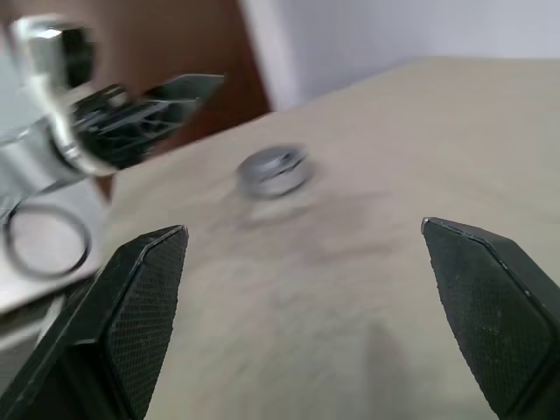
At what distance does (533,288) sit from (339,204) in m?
0.310

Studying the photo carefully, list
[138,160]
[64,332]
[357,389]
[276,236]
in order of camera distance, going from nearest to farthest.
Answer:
1. [64,332]
2. [357,389]
3. [138,160]
4. [276,236]

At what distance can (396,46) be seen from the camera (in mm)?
870

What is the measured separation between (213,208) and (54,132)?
212 millimetres

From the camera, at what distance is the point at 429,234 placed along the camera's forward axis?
0.329 feet

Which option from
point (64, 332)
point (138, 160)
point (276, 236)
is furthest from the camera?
point (276, 236)

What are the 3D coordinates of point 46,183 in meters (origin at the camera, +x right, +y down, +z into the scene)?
(-0.207, -0.024, 0.310)

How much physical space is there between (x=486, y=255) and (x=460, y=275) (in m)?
0.011

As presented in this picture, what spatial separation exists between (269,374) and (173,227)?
0.168 meters

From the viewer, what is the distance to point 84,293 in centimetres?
6.5

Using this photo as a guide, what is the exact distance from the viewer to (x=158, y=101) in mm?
236

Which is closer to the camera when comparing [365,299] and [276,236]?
[365,299]

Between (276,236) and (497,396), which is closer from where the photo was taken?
(497,396)

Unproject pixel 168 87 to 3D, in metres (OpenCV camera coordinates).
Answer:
(-0.081, -0.093, 0.261)

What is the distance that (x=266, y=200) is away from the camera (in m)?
0.428

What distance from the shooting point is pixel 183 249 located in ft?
0.329

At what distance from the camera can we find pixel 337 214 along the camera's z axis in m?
0.356

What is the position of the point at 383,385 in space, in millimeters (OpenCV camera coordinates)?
(63, 102, 197)

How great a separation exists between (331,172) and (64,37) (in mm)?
304

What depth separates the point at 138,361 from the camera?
6.8 centimetres

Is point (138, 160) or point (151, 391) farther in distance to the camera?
point (138, 160)

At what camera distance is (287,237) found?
1.150ft
